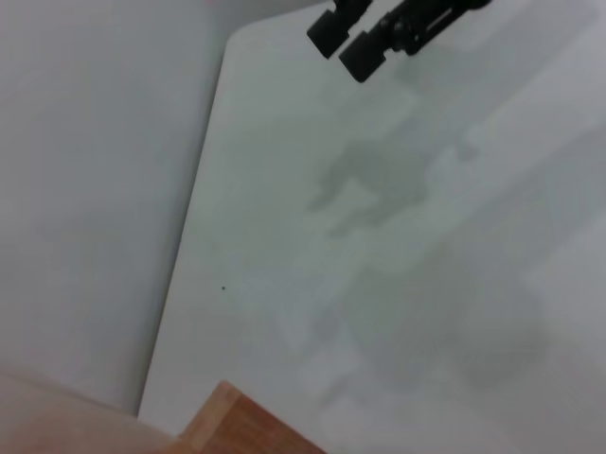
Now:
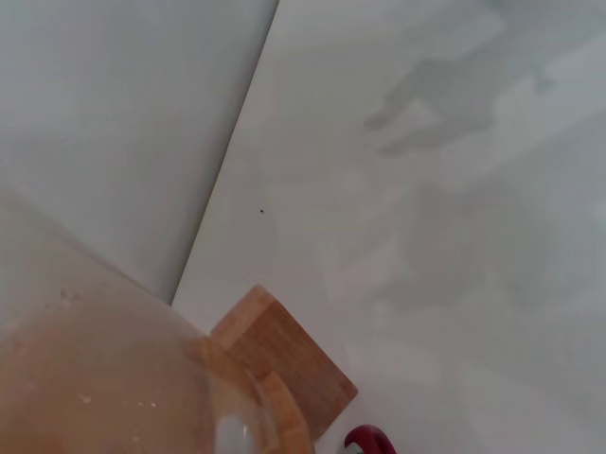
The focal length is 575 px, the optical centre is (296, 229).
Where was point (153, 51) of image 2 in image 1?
[100, 149]
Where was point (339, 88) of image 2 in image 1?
[283, 160]
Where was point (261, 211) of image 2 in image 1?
[222, 288]
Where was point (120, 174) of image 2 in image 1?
[79, 273]
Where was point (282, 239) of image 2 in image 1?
[245, 315]
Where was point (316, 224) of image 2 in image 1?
[277, 296]
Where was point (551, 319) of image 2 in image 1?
[505, 367]
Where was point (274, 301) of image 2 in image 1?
[240, 395]
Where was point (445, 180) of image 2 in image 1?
[392, 240]
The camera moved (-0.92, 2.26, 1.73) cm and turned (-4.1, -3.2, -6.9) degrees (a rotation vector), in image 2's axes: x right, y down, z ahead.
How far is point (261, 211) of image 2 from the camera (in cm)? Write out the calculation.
In image 1: (222, 288)
Lens distortion: small
Without the rotation = (222, 288) rotated by (4.1, 3.2, 6.9) degrees = (251, 239)
Shift in y = 239 - 211 = 28 px
Pixels from centre = 239 - 229 = 10 px
Depth = (focal length · move down - pixels from centre · move ahead) / shift = (575 · 2.26 - 10 · 1.73) / 28 = (1299.5 - 17.3) / 28 = 1282.2 / 28 = 45.8 cm
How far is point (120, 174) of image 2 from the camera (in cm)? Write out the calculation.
In image 1: (79, 273)
Lens distortion: small
Without the rotation = (79, 273) rotated by (4.1, 3.2, 6.9) degrees = (114, 207)
Shift in y = 207 - 174 = 33 px
Pixels from centre = 207 - 229 = -22 px
Depth = (focal length · move down - pixels from centre · move ahead) / shift = (575 · 2.26 - (-22) · 1.73) / 33 = (1299.5 - (-38.06)) / 33 = 1337.56 / 33 = 40.5 cm
